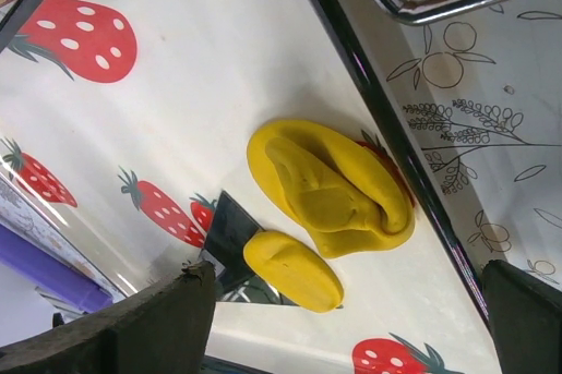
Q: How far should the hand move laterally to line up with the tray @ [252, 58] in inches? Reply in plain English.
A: 1.2 inches left.
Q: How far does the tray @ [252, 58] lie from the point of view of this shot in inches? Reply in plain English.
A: Looks like 6.0 inches.
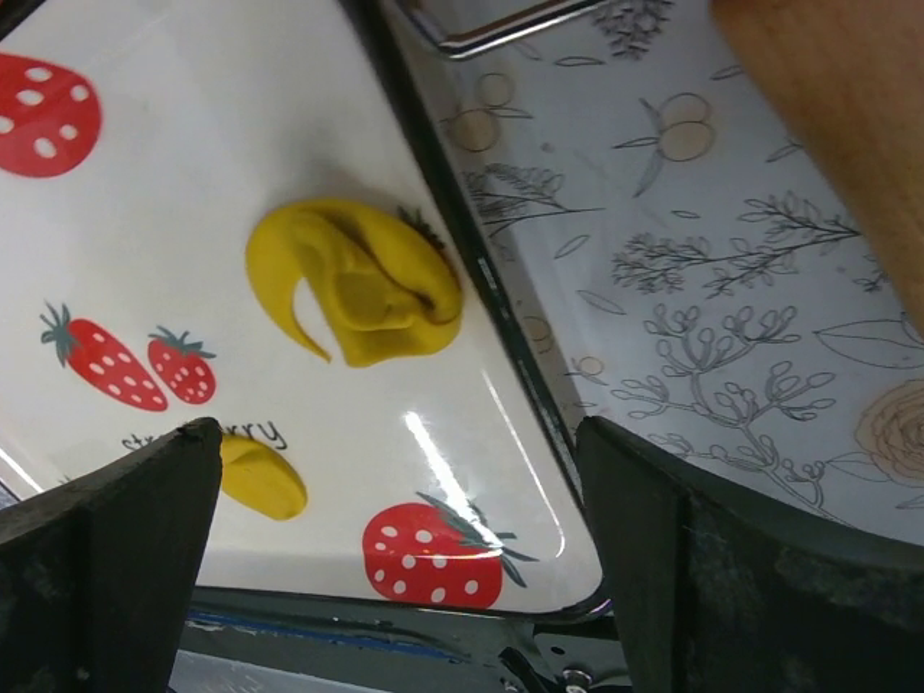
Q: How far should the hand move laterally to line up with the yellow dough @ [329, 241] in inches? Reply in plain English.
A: 0.7 inches left.
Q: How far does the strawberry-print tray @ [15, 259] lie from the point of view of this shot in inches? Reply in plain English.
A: Looks like 9.8 inches.
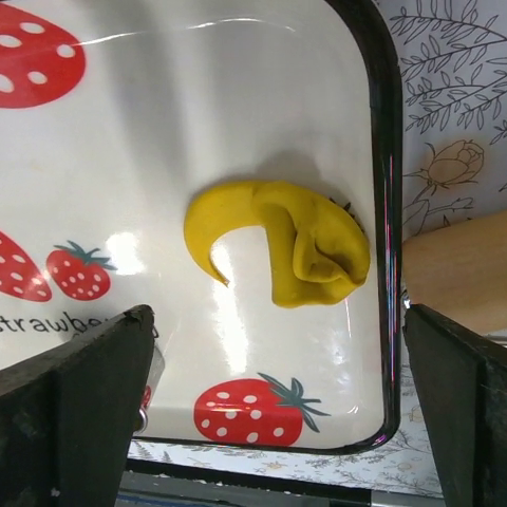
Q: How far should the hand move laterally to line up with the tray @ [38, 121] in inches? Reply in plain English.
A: 3.5 inches left.
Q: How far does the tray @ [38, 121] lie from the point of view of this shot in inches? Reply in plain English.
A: Looks like 6.6 inches.
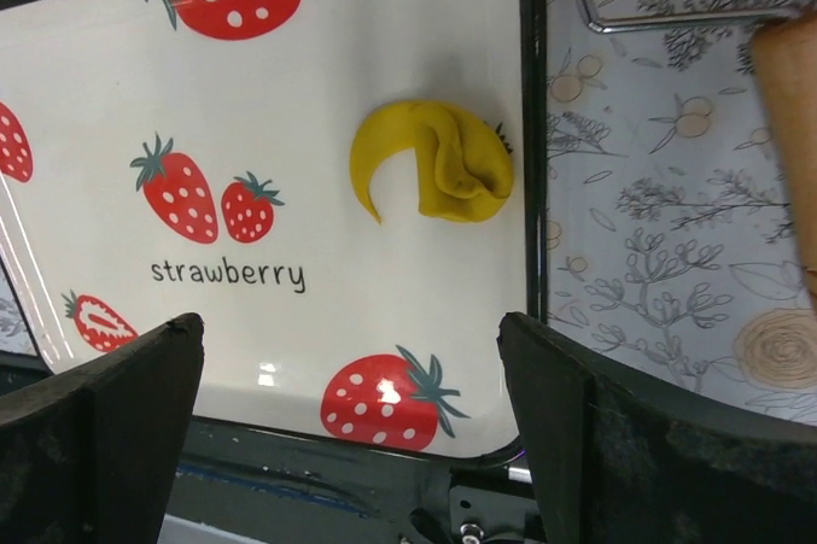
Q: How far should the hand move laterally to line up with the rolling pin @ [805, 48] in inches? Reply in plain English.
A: 5.1 inches right.
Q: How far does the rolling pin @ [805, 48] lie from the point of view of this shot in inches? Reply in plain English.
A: Looks like 5.8 inches.
